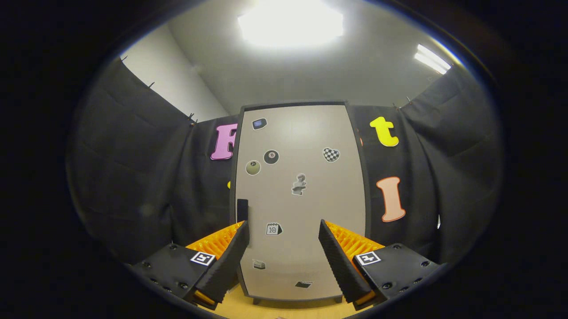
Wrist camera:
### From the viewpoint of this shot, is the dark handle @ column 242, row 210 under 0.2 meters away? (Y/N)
N

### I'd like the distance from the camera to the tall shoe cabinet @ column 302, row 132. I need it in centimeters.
42.4 centimeters

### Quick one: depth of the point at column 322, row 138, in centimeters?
41.1 centimeters

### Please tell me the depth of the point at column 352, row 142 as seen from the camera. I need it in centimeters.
39.5 centimeters

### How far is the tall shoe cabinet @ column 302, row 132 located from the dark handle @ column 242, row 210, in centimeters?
31.1 centimeters

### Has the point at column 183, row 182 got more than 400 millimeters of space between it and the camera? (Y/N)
Y

